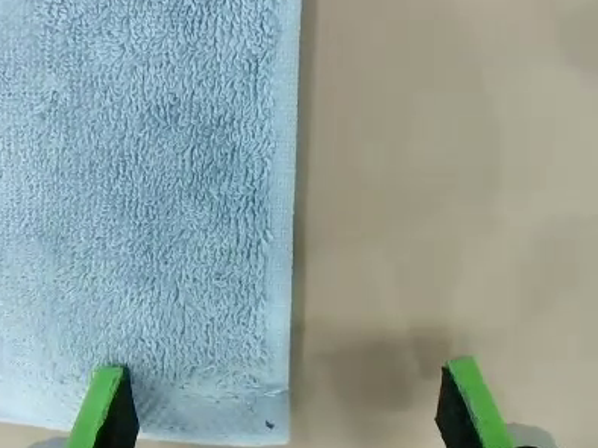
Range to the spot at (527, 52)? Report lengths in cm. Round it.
13
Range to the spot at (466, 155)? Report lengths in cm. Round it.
14
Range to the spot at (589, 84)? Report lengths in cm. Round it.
13
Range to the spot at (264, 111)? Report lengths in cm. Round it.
13
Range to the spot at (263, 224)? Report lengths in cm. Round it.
14
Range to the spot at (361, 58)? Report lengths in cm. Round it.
13
